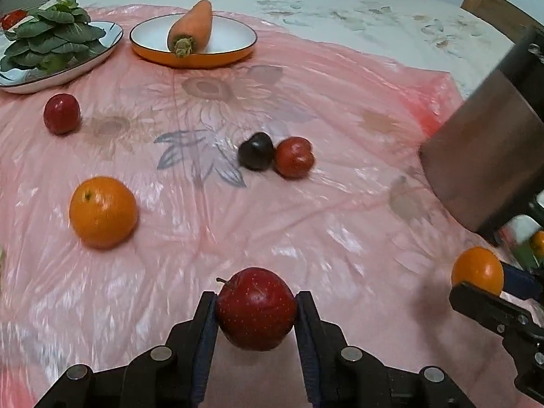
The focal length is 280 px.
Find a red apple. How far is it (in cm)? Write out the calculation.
Pixel: (256, 306)
Endpoints: (251, 350), (261, 268)
Size in pixels = √((261 - 251)² + (350 - 268)²) = 83 px
Actual size ≈ 3.2 cm
Distance = focal length · actual size / size in pixels = 280 · 3.2 / 83 = 10.8 cm
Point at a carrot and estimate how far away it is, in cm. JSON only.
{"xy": [189, 34], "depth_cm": 25.2}
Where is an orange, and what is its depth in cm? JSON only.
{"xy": [102, 212], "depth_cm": 14.7}
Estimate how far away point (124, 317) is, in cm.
14.1
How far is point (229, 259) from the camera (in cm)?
17.2
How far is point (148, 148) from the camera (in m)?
0.204
